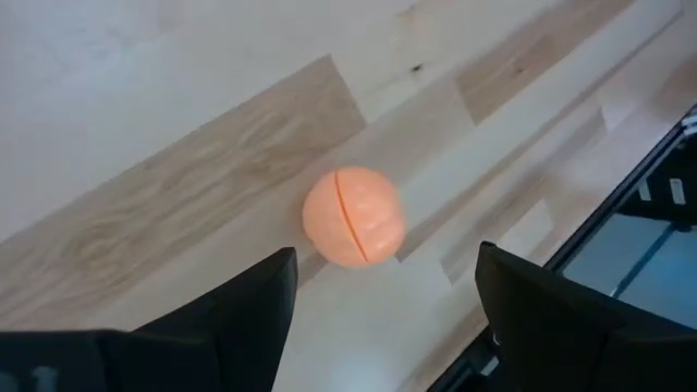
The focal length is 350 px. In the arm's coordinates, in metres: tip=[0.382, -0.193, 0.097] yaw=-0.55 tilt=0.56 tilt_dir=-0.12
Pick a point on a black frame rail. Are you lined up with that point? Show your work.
Black frame rail: at (618, 196)
Where the gripper would land: (296, 221)
Error right in the picture ≈ 0.330 m
Error up in the picture ≈ -0.008 m (measured in the arm's xy plane; from this camera angle, the point appears above the landing spot)
Picture right, in the arm's axes = (cos(yaw), sin(yaw)) = (cos(-0.55), sin(-0.55)) = (0.853, -0.523)
Picture up, in the arm's axes = (-sin(yaw), cos(yaw)) = (0.523, 0.853)
Move = error right × picture right + error up × picture up = 0.330 × (0.853, -0.523) + (-0.008) × (0.523, 0.853) = (0.277, -0.179) m
Goal = tip + move = (0.382, -0.193) + (0.277, -0.179) = (0.659, -0.372) m
Distance to move = √(0.277² + (-0.179)²) = 0.330 m
Lined up (within 0.02 m)? 0.330 ≥ 0.02, so no
